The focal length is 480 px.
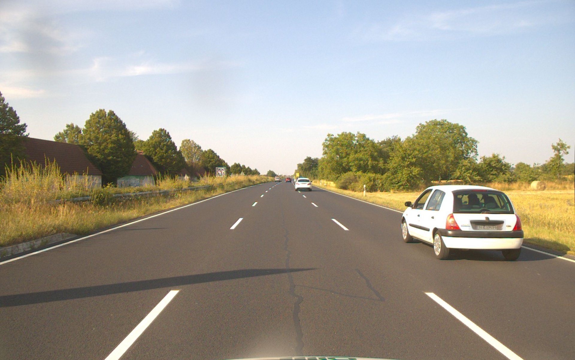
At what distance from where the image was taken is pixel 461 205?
28.7 ft

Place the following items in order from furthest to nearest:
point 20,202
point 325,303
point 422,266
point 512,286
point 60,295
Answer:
point 20,202 → point 422,266 → point 512,286 → point 60,295 → point 325,303

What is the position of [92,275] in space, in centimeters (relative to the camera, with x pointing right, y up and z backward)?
(-313, -147, -756)

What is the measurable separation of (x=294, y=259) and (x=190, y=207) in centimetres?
1594

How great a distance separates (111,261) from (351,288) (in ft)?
15.3

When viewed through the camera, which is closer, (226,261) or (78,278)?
(78,278)

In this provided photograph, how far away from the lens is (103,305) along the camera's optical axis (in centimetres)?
586

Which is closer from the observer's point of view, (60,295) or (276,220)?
(60,295)

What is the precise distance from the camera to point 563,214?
1825cm

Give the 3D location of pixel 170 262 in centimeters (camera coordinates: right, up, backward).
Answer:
(-224, -149, -891)

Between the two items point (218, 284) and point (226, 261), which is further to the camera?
point (226, 261)

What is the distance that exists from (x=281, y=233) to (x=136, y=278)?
6.36 m

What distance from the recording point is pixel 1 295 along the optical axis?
20.9 feet

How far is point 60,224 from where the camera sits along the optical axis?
12.0 m

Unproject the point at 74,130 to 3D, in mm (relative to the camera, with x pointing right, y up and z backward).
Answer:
(-32397, 6536, -71903)

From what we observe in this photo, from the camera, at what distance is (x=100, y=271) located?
8081mm

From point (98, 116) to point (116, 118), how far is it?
8.57 feet

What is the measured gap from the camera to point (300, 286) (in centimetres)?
699

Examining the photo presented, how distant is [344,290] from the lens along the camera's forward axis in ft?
22.2

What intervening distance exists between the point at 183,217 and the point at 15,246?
30.3 feet

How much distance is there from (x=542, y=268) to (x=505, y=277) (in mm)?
1230

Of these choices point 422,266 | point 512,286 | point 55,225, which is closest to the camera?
point 512,286

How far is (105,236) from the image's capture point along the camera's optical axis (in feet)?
41.4
